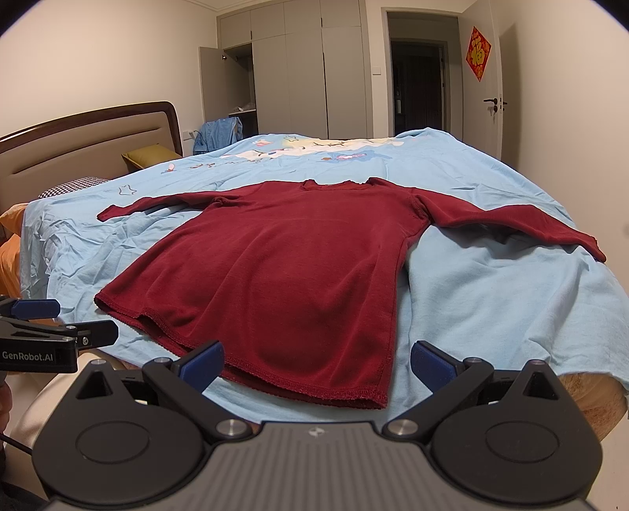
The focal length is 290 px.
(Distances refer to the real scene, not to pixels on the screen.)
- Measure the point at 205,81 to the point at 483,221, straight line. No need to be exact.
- I get 3.4 m.
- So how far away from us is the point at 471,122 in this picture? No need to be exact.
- Close to 2.3 m.
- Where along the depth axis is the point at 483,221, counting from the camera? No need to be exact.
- It's roughly 0.4 m from the lens.
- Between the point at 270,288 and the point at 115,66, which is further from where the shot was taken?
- Looks like the point at 115,66.
